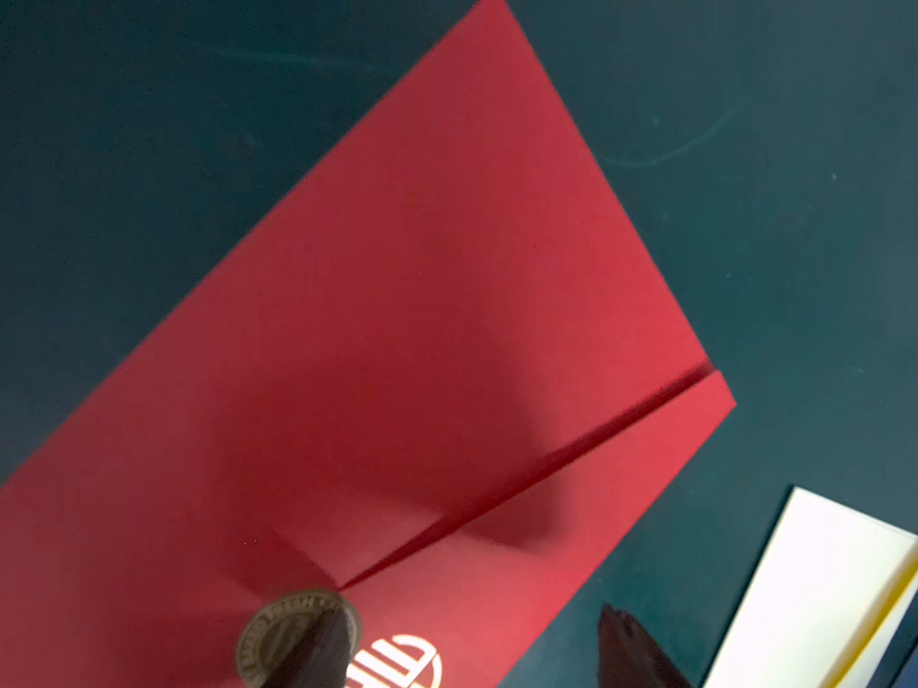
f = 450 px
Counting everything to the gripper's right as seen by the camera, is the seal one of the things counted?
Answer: no
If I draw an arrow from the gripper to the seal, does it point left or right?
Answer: left
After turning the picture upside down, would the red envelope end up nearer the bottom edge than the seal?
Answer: yes
